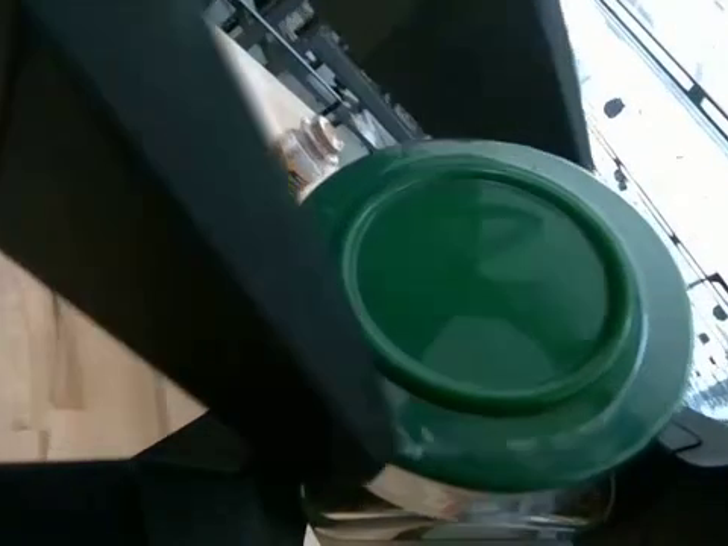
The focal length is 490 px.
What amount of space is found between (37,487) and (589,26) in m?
4.345

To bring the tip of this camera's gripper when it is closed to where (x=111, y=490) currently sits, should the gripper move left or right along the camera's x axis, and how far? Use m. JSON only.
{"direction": "left", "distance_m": 0.033}

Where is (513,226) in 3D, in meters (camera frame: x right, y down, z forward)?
(0.019, -0.006, 0.064)

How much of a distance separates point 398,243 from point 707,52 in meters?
4.098

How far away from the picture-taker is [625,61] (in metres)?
3.477

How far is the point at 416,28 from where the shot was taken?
9.4 centimetres

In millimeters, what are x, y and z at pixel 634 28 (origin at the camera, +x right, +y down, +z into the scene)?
(1898, -1717, 3369)

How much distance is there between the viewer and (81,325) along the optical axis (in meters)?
0.353

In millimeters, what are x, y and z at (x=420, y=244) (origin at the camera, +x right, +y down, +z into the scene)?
(7, -4, 62)

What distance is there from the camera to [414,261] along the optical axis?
0.061 metres

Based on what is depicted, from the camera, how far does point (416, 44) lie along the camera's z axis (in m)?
0.096

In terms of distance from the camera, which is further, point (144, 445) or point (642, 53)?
point (642, 53)

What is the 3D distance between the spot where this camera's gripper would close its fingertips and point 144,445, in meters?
0.307

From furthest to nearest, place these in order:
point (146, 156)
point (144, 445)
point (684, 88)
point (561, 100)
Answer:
point (684, 88) > point (144, 445) > point (561, 100) > point (146, 156)

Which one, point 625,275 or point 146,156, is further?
point 625,275

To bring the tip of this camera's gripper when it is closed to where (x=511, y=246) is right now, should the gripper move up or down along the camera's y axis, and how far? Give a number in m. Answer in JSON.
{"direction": "up", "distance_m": 0.022}

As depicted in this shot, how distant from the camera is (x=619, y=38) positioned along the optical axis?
3.464 m

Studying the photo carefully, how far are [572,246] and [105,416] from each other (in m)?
0.349

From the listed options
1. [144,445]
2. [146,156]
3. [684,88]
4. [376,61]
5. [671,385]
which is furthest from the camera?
[684,88]

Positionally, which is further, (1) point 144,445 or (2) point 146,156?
(1) point 144,445

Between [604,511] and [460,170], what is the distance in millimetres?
55

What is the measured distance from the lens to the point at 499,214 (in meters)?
0.064

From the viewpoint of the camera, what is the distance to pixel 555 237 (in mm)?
63

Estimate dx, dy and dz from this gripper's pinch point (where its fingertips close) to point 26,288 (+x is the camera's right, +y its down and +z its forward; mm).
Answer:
(-238, -8, 225)

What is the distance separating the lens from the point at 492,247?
2.44 inches

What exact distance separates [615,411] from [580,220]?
0.025 m

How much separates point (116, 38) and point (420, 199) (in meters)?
0.040
